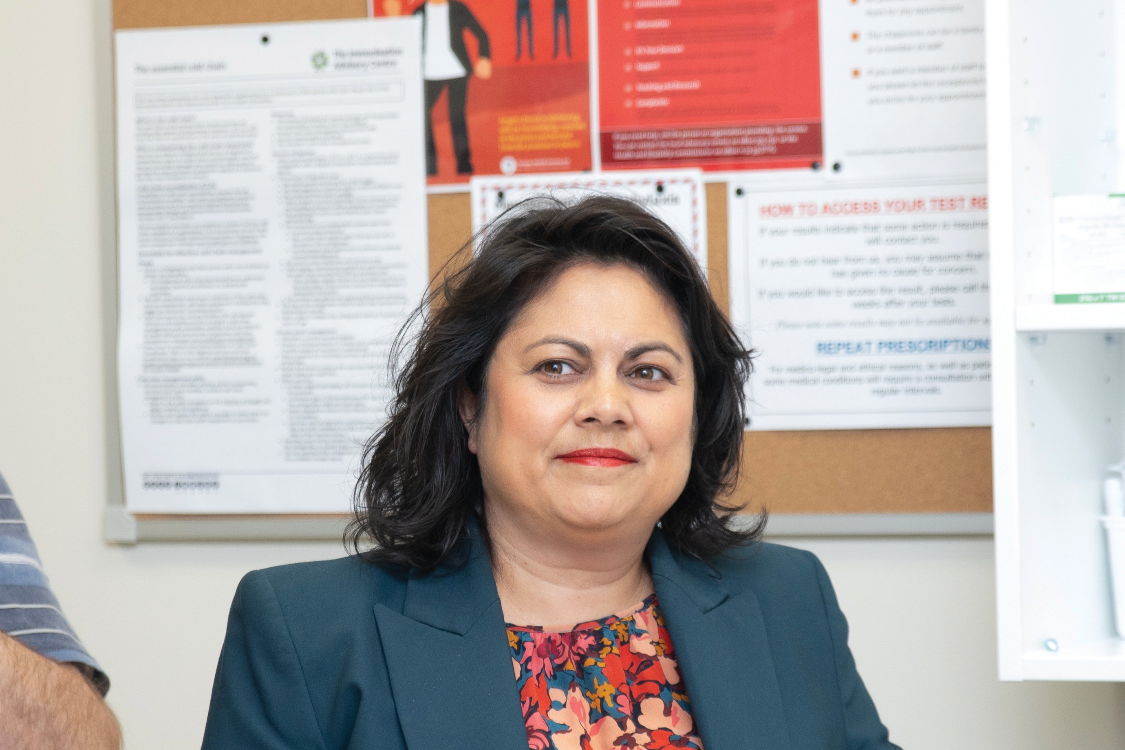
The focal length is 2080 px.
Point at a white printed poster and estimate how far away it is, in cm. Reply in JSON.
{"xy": [263, 259], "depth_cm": 192.2}
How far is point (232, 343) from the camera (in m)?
1.934
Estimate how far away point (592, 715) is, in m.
1.301
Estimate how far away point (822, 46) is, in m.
1.789
